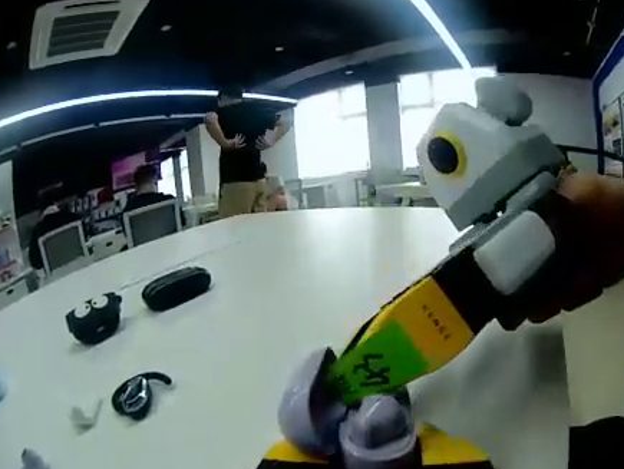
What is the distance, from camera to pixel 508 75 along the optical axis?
10.816 ft

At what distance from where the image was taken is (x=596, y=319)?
1148mm

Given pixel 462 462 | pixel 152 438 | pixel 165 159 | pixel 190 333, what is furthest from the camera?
pixel 165 159

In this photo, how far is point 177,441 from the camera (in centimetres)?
11.9

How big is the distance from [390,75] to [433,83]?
0.739 metres

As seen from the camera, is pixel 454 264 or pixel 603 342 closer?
pixel 454 264

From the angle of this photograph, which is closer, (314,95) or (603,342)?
(603,342)

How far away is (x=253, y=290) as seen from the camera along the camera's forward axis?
0.329 metres

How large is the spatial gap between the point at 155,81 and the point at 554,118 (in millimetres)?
5475

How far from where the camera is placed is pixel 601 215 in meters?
0.102

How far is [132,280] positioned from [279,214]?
62.3 cm

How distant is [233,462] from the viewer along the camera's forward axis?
0.105 meters

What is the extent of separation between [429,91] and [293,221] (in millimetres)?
4389

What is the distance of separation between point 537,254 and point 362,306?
0.175 metres

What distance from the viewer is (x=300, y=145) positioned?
589.6cm

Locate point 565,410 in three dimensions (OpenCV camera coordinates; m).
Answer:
(0.118, 0.081, 0.087)

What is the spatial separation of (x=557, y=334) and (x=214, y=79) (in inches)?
194.62

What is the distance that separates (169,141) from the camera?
6.486m

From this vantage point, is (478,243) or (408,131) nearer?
(478,243)

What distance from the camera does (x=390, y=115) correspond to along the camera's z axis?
4.598 m

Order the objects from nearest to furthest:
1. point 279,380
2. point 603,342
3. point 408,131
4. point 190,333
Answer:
point 279,380 → point 190,333 → point 603,342 → point 408,131

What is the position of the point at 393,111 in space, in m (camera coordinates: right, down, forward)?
(1.226, -2.061, 4.550)

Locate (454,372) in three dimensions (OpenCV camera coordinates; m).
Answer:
(0.077, 0.076, 0.142)
